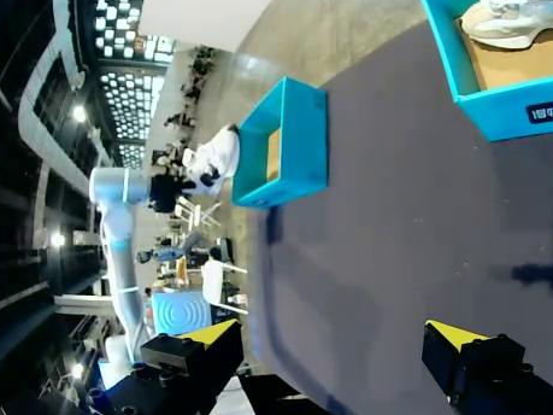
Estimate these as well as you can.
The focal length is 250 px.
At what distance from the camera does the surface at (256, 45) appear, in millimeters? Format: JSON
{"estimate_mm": 4257}
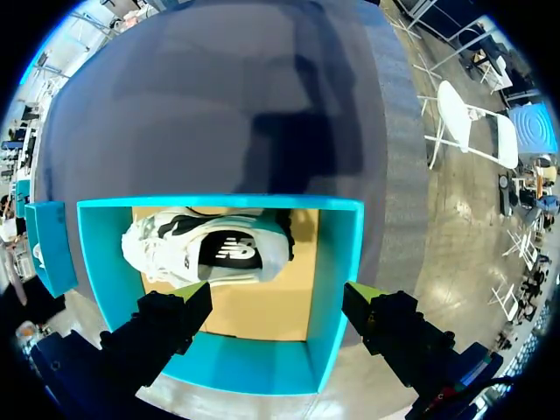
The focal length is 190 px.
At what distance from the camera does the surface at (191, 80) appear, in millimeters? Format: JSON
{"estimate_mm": 256}
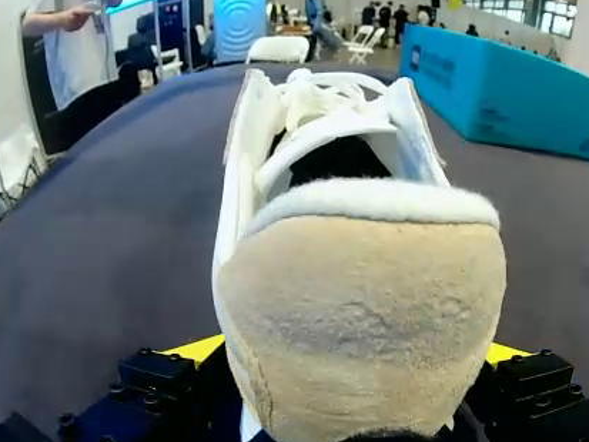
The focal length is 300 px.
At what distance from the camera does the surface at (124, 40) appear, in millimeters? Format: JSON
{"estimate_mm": 3082}
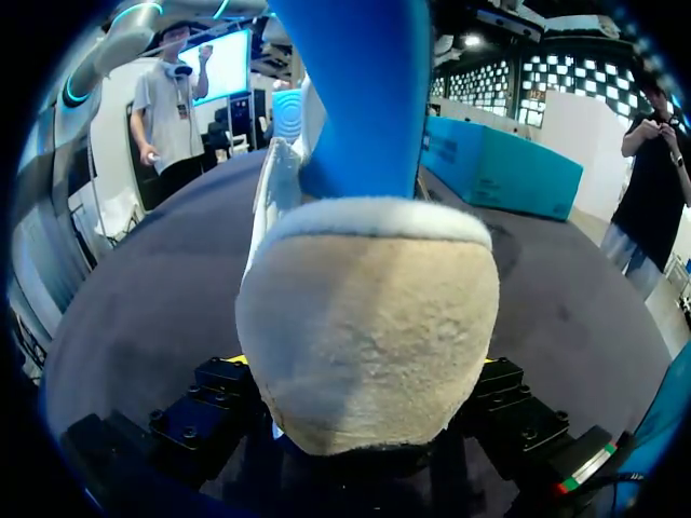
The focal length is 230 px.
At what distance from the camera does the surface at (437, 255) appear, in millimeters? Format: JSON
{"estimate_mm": 49}
